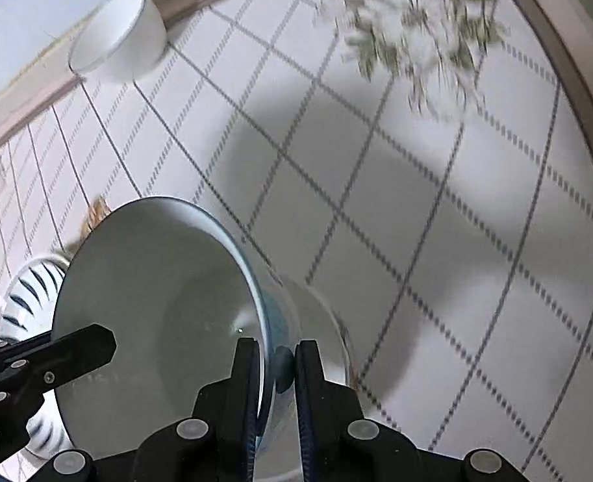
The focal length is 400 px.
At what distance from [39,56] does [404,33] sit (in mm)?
488

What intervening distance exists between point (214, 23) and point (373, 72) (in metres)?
0.186

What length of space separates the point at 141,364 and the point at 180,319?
0.087ft

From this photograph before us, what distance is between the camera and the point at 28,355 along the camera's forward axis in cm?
13.1

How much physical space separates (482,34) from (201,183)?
0.792ft

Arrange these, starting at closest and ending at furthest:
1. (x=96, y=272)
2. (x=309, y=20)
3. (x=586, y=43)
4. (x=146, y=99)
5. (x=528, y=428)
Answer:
(x=96, y=272)
(x=528, y=428)
(x=586, y=43)
(x=309, y=20)
(x=146, y=99)

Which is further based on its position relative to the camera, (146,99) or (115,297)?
(146,99)

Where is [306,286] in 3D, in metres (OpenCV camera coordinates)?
(0.007, 0.028, 0.249)

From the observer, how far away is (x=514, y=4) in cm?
23.0

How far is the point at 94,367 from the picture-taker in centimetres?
14.6

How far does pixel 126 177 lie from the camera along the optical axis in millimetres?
348

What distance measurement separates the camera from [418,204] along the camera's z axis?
0.234m

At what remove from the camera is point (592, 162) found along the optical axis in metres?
0.192

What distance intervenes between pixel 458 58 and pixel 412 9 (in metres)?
0.061

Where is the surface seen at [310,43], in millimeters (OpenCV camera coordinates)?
(12, -158, 296)

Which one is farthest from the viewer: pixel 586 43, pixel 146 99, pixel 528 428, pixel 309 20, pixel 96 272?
pixel 146 99

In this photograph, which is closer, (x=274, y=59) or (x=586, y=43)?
(x=586, y=43)

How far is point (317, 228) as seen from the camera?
0.258 metres

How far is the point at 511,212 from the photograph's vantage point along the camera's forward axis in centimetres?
20.9

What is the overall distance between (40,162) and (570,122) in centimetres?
55.2

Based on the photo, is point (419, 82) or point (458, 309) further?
point (419, 82)

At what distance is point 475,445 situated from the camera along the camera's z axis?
0.188 meters

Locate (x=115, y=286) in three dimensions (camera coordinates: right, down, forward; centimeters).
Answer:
(-7.2, 1.8, 15.0)
